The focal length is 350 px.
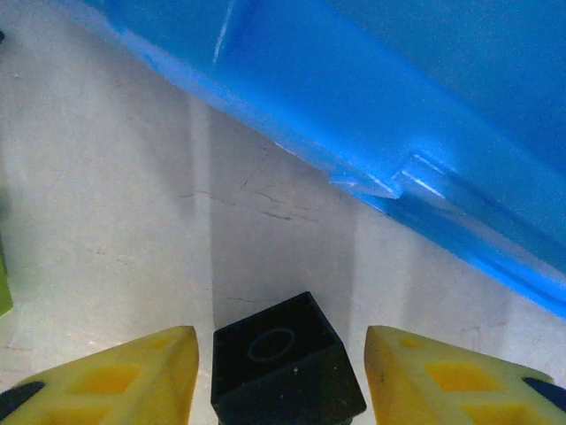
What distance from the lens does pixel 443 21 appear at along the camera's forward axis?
0.097m

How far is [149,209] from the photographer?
0.313 feet

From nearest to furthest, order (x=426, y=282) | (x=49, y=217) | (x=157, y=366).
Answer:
(x=157, y=366) → (x=49, y=217) → (x=426, y=282)

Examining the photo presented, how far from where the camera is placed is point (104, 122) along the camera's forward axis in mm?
90

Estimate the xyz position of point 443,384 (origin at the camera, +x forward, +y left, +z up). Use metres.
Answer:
(0.071, -0.034, -0.035)

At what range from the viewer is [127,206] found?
95mm

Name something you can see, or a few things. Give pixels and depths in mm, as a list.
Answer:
- black lego [287, 372]: 75 mm
- blue tray [398, 97]: 44 mm

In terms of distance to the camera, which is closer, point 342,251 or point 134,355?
point 134,355

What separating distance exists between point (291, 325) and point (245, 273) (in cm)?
2.1

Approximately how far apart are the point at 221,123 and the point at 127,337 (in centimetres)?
6.7

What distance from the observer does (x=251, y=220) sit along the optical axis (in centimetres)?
10.0

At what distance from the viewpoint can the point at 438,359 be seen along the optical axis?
0.070m

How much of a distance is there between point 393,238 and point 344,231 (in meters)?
0.016

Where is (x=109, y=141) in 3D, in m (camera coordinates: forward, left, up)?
(0.091, 0.045, 0.019)

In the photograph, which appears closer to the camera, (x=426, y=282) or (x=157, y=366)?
(x=157, y=366)

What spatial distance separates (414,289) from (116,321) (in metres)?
0.092

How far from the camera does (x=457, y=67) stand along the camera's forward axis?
9.9 cm

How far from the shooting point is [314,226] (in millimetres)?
104
